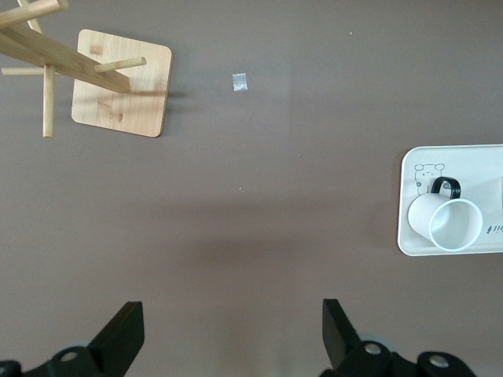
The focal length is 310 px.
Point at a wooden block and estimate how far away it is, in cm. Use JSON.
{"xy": [135, 113], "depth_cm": 54.7}
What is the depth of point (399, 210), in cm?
59.9
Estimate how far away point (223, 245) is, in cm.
60.3
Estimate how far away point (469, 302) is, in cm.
64.0
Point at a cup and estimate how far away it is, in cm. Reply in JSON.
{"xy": [448, 220], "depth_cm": 60.1}
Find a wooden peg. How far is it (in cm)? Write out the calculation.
Location: (49, 82)
Edges: (48, 137), (49, 64)
Apparent span = sqrt((49 - 48)^2 + (137 - 64)^2) = 73 px
Real span: about 8.1 cm
Depth = focal length * real span / apparent span = 310 * 8.1 / 73 = 34.4 cm
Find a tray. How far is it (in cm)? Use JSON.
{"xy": [475, 165], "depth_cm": 58.8}
